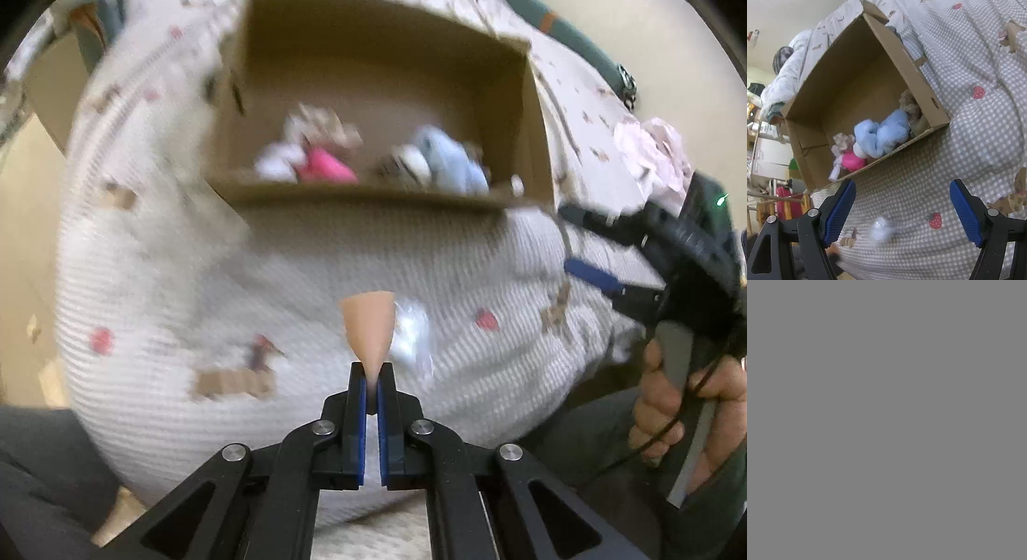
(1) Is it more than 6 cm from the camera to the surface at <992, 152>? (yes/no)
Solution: Yes
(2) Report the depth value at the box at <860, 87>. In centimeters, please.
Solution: 29.8
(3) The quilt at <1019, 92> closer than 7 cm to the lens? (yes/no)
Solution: No
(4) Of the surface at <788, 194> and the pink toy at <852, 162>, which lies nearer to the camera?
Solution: pink toy at <852, 162>
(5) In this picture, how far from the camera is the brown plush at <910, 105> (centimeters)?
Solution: 21.9
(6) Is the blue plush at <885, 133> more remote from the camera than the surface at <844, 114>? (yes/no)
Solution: No
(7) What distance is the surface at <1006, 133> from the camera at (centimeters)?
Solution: 12.7
